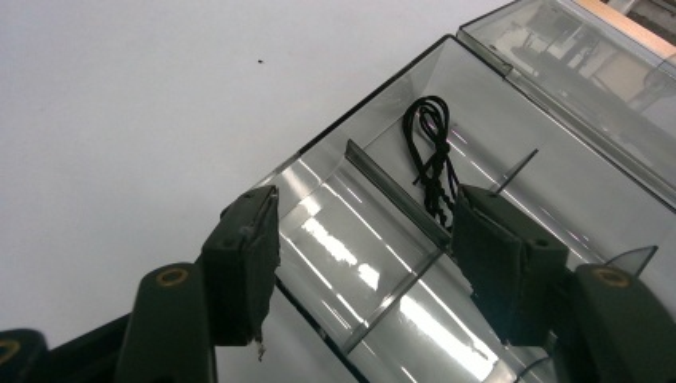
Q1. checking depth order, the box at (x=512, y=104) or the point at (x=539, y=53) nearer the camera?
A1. The nearer one is the box at (x=512, y=104).

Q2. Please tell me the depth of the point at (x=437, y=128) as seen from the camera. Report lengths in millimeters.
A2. It's about 176 mm away.

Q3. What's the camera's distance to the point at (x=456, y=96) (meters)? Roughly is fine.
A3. 0.17 m from the camera.

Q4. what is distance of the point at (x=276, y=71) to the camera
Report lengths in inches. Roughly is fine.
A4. 7 in.

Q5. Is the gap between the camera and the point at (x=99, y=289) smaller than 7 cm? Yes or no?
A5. no

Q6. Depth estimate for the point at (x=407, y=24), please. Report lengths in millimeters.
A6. That's 207 mm.

